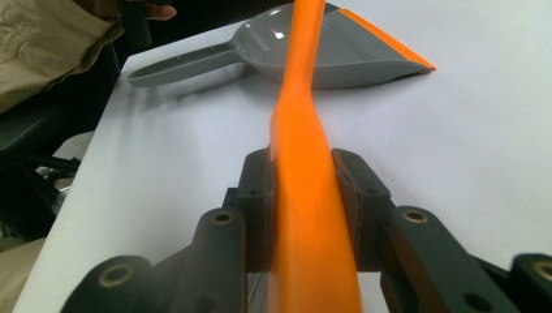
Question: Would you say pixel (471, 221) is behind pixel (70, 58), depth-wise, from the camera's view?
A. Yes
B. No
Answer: B. No

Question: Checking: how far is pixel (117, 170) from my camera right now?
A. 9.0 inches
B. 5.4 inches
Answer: A. 9.0 inches

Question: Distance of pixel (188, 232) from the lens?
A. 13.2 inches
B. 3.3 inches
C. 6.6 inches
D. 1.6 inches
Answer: C. 6.6 inches

